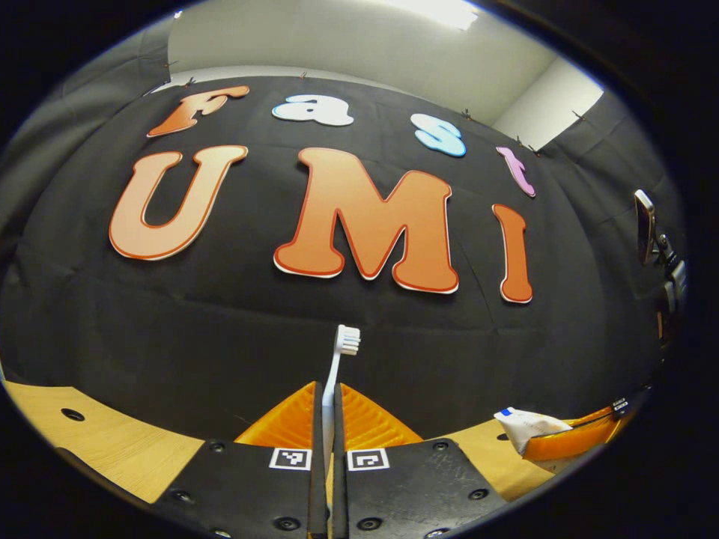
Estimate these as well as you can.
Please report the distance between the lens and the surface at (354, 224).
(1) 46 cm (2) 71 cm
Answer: 1
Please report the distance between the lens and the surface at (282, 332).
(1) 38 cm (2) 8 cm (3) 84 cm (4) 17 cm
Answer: 1
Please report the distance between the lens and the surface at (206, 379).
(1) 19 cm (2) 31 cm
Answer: 2
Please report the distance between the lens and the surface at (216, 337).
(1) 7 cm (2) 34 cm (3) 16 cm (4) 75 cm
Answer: 2
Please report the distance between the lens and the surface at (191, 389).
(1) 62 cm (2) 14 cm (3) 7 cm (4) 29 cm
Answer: 4
